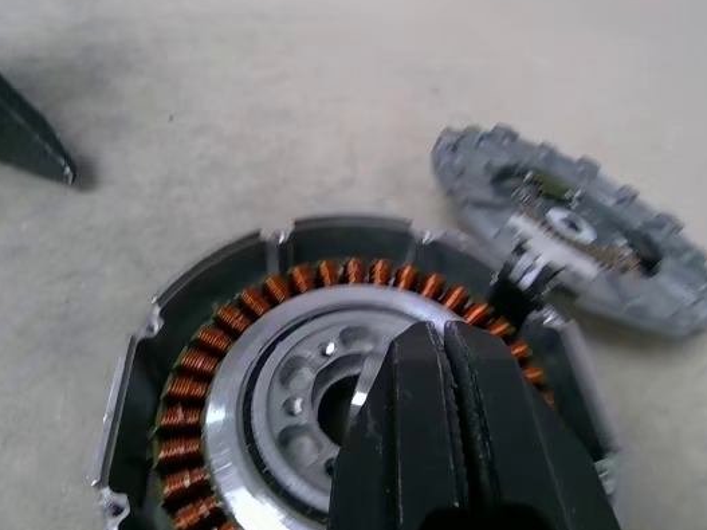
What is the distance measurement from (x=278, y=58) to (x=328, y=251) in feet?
0.441

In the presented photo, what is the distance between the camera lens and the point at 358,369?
117 millimetres

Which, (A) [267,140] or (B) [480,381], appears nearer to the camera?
(B) [480,381]

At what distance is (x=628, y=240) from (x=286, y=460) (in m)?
0.122

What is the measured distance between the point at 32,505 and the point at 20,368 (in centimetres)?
3.4

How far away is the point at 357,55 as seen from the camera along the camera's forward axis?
0.240 m

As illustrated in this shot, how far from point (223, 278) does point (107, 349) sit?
38 millimetres

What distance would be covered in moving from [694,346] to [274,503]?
0.128 m

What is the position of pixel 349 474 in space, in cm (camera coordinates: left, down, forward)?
(0.0, 2.4, 6.1)

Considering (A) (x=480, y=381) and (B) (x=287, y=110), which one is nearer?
(A) (x=480, y=381)

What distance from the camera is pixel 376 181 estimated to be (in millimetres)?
185

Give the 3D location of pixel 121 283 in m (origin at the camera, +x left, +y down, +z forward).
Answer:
(0.063, 0.005, 0.147)

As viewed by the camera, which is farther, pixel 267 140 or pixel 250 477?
pixel 267 140

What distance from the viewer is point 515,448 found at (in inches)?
2.39

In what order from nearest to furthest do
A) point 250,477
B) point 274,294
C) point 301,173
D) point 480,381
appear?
point 480,381, point 250,477, point 274,294, point 301,173

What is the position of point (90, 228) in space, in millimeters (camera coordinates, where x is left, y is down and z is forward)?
(77, -11, 159)

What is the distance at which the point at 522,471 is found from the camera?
5.8 centimetres

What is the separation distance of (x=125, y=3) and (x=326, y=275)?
0.203 metres

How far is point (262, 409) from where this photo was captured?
0.101 metres

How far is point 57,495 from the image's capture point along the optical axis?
11.1 centimetres

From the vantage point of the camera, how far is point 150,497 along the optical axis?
0.096 meters

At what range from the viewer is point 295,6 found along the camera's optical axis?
26.6cm

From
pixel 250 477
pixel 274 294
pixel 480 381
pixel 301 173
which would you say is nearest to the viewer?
pixel 480 381
